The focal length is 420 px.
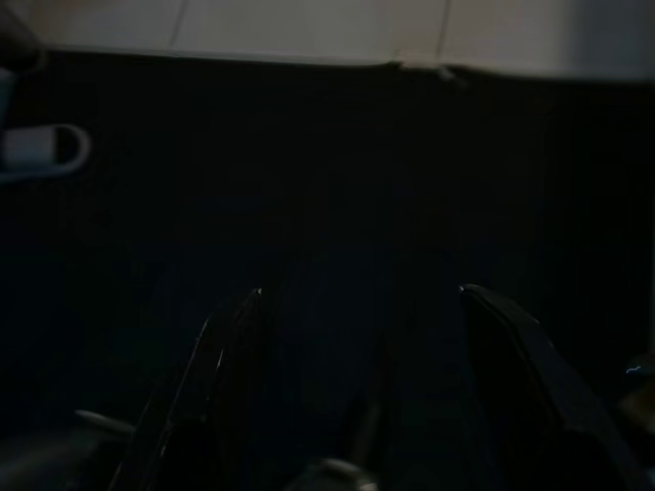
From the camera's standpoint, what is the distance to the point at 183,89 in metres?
0.83

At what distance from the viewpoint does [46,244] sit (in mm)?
807

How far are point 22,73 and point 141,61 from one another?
11.09 inches

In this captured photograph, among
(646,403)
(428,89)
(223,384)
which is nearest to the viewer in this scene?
(223,384)

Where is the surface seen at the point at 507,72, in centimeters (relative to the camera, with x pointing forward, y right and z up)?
(70.7, 30.8, 29.0)

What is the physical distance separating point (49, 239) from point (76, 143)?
0.20 m

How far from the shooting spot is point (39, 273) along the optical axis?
31.45 inches

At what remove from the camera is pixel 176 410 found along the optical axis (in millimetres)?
66

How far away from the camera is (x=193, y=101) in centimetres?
81.6

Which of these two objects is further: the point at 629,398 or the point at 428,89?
the point at 428,89

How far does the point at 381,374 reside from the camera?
61.3 cm

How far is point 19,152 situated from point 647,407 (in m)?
1.14

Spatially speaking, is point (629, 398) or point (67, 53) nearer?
point (629, 398)

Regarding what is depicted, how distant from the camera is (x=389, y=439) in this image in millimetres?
590

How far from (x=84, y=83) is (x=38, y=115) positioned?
0.12m

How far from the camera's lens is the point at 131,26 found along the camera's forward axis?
2.908ft

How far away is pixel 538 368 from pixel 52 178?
97.6 centimetres

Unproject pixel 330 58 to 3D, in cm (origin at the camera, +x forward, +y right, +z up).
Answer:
(78.7, 0.3, 34.7)

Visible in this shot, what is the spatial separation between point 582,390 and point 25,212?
3.301 feet

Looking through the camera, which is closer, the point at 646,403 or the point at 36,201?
the point at 646,403

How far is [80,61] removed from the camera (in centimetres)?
89.0

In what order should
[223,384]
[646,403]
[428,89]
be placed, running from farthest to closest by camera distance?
[428,89]
[646,403]
[223,384]

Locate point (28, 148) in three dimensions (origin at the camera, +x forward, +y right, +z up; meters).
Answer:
(0.810, -0.593, 0.180)
